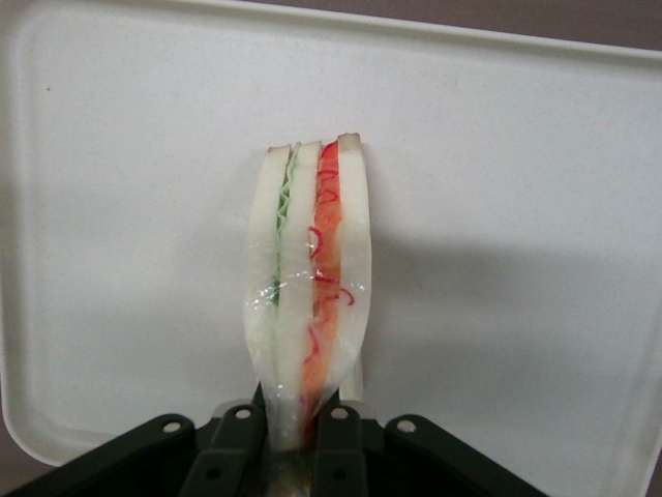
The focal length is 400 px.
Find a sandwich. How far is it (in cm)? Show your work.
Location: (310, 281)
Edge pixels: (245, 293), (370, 293)
Size in pixels = 370 - 245 = 125 px
Actual size ≈ 4.4 cm
Distance from the camera = focal length * actual size / size in pixels = 400 * 4.4 / 125 = 14.1 cm
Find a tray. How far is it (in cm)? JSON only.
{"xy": [517, 207], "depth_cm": 21.1}
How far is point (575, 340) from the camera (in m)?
0.225
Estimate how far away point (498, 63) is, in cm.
19.7
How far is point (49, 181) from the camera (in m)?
0.219
